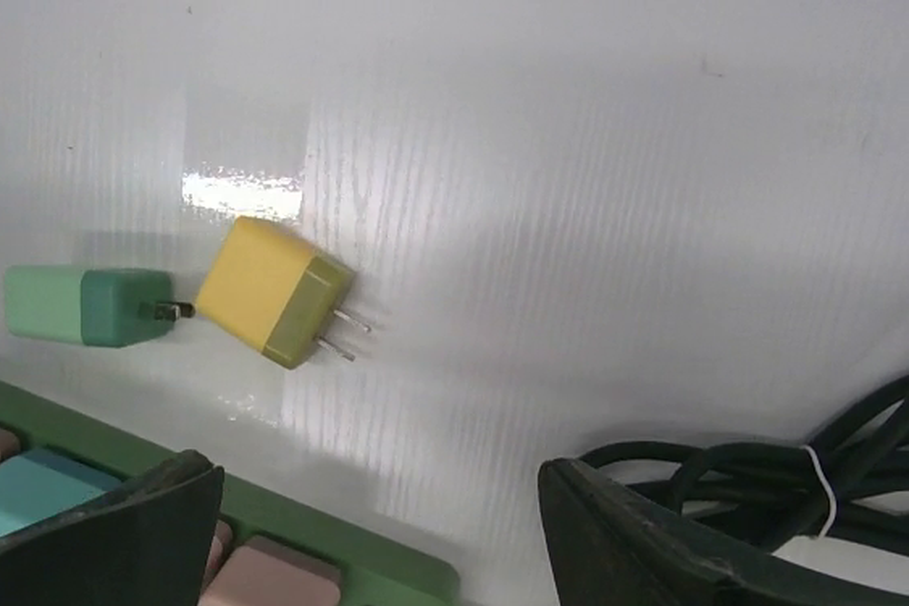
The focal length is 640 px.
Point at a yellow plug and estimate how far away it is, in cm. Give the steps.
Position in the image: (272, 291)
Endpoints: (258, 350), (319, 249)
Size in pixels = √((319 - 258)² + (350 - 249)²) = 118 px
Actual size ≈ 4.2 cm
Depth = focal length · actual size / size in pixels = 640 · 4.2 / 118 = 22.8 cm
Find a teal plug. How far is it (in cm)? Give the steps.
Position in the image: (99, 307)
Endpoints: (96, 346), (100, 269)
Size in pixels = √((100 - 96)² + (346 - 269)²) = 77 px
Actual size ≈ 2.7 cm
Depth = focal length · actual size / size in pixels = 640 · 2.7 / 77 = 22.4 cm
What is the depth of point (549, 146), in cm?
22.6
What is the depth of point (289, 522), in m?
0.248
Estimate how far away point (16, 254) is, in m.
0.260
